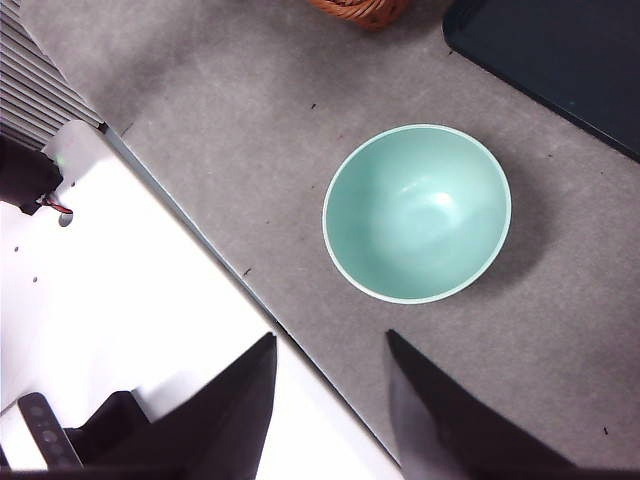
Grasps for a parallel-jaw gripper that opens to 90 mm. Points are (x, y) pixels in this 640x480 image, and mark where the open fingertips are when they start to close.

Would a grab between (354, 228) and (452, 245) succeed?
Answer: No

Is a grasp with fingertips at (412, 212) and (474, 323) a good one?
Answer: Yes

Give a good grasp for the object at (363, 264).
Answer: [[416, 220], [512, 171]]

